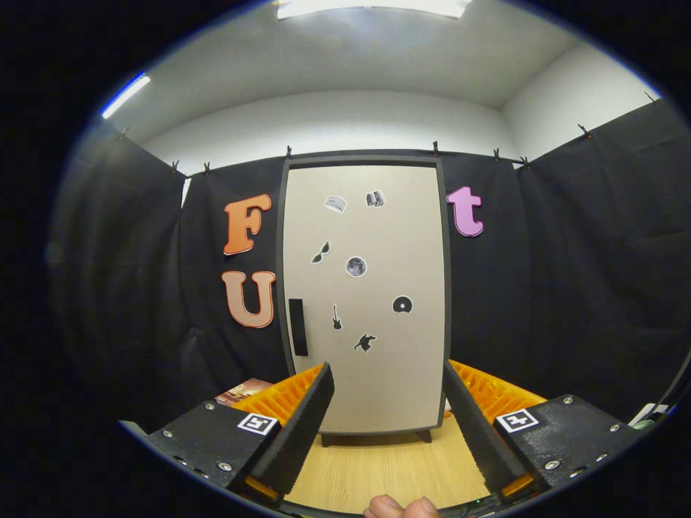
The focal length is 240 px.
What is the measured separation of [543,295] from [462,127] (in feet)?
4.91

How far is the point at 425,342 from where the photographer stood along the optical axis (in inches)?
18.27

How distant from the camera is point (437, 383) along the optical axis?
1.471 ft

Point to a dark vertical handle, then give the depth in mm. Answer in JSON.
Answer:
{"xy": [297, 326], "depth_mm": 478}

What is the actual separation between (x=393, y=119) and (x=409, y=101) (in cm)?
32.6

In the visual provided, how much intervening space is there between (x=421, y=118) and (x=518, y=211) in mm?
1082

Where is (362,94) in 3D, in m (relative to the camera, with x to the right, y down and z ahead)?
(0.044, -1.511, 1.444)

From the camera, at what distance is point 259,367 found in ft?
3.24

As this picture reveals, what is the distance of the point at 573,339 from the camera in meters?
0.67

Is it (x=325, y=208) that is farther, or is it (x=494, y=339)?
(x=494, y=339)

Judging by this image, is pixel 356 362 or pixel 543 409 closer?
pixel 543 409

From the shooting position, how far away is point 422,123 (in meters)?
1.39

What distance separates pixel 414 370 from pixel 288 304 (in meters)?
0.33

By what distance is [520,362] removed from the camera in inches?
35.48

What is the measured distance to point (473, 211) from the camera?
1.03 meters

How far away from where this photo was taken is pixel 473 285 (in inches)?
39.20

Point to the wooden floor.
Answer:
(384, 467)

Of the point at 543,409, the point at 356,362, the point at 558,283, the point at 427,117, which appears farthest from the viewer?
the point at 427,117

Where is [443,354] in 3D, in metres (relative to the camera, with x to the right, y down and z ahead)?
(0.214, 0.249, 0.458)
